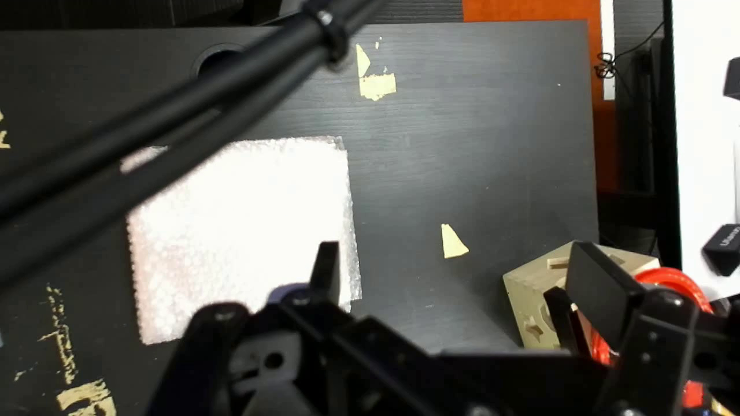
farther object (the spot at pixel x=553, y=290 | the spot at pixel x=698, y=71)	the spot at pixel x=698, y=71
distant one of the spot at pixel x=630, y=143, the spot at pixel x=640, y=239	the spot at pixel x=630, y=143
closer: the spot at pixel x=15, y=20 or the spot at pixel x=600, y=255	the spot at pixel x=600, y=255
